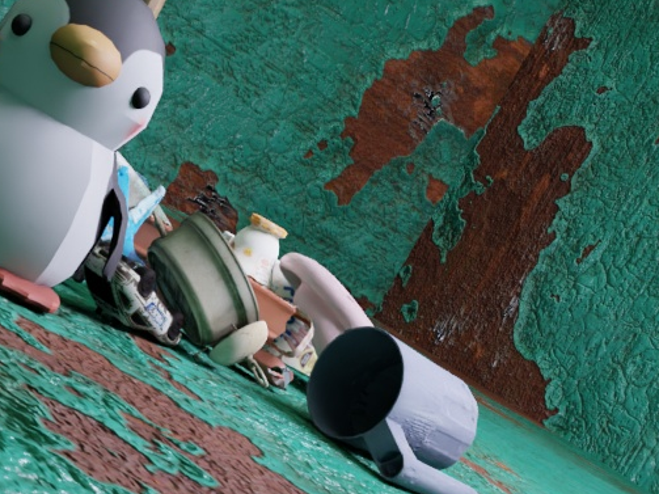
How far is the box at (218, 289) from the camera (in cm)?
93.3
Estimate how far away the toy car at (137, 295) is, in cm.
79.9
